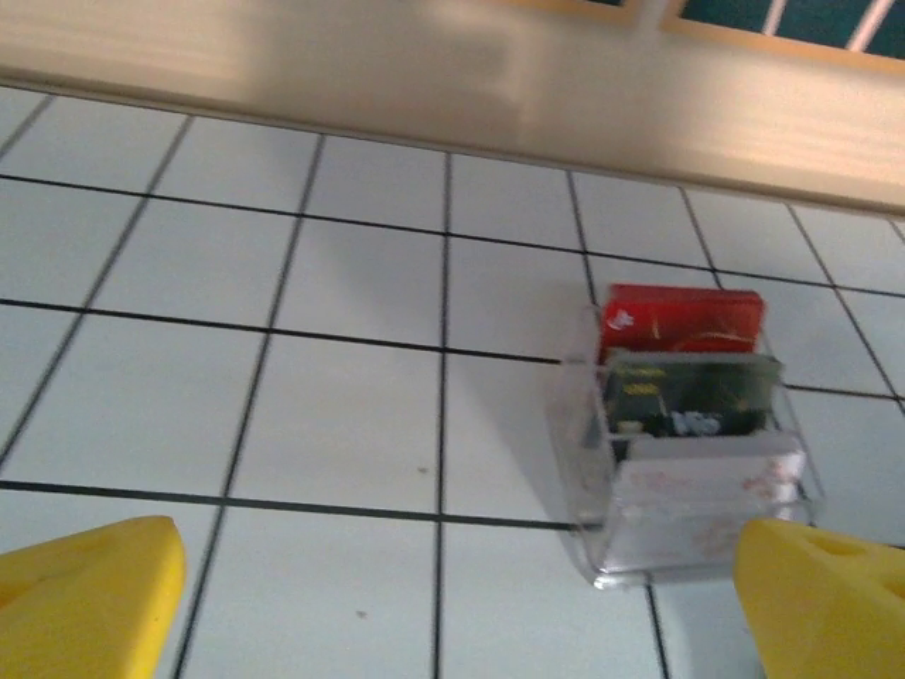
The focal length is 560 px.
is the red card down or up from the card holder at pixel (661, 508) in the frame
up

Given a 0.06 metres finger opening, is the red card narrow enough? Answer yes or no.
yes

